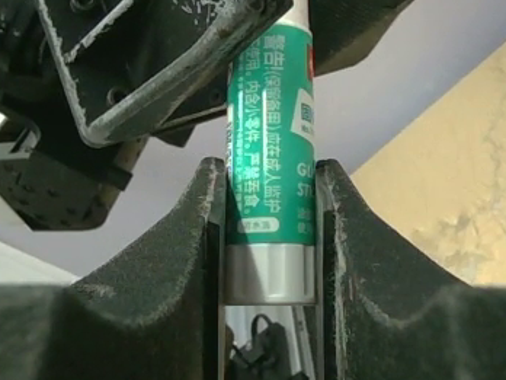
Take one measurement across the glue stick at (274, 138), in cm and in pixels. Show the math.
Real size ~ 1.8 cm
Opposite edges: (229, 138), (313, 138)
Size in pixels = 313 - 229 = 84 px
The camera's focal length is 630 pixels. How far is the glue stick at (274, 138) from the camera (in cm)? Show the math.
Depth = focal length * real size / size in pixels = 630 * 1.8 / 84 = 13.5 cm
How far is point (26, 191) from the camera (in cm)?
31.6
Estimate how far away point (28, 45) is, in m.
0.26
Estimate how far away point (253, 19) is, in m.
0.12
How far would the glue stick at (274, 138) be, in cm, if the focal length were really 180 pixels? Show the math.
Depth = focal length * real size / size in pixels = 180 * 1.8 / 84 = 3.9 cm
